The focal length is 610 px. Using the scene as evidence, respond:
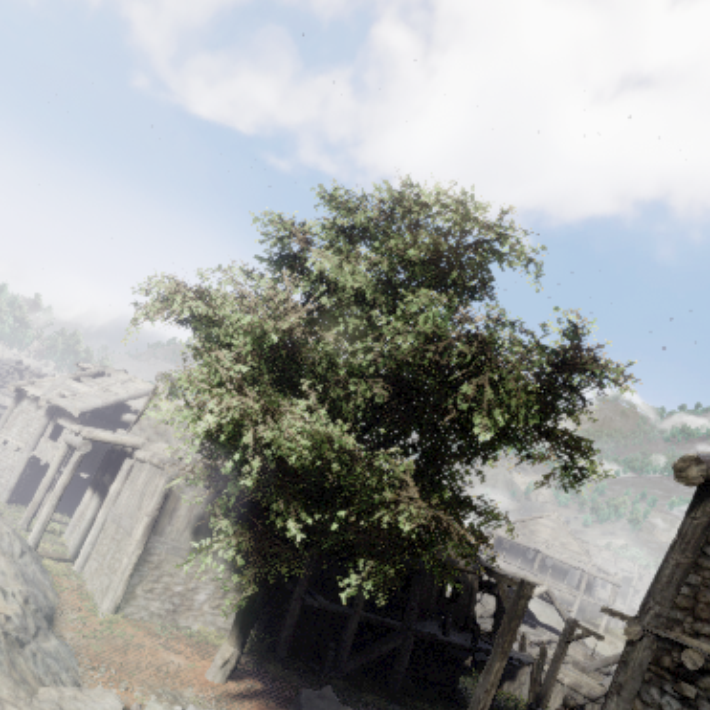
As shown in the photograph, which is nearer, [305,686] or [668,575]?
[668,575]

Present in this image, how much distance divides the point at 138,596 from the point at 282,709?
648 cm

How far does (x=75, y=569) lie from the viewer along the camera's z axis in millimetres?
21863

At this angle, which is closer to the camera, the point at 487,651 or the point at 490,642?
the point at 487,651

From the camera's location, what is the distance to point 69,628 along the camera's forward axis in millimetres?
15782

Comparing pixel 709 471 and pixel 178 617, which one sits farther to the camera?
pixel 178 617

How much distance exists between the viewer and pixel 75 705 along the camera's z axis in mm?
10058

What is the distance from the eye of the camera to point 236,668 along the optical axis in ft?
54.6

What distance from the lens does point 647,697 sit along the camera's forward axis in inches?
390

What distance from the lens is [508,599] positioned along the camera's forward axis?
14.5 meters

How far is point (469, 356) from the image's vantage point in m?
11.3

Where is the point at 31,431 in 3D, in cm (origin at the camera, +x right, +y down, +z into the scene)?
(-1736, 418, 3068)

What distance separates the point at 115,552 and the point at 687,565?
16.8 m

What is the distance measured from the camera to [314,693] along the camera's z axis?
15.2m

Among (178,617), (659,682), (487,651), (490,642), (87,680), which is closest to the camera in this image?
(659,682)

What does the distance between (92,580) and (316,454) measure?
14.9 meters

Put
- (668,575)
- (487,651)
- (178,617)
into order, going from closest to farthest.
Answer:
(668,575) → (178,617) → (487,651)

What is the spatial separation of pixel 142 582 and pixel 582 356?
14.7m

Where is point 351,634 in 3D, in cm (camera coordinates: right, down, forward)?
(-23, 954, 2019)

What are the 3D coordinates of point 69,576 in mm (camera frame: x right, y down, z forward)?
(-10345, 8072, 20511)

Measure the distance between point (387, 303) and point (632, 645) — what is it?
8.24 metres

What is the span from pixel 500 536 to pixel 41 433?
45531 millimetres

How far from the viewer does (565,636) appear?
23.7 metres
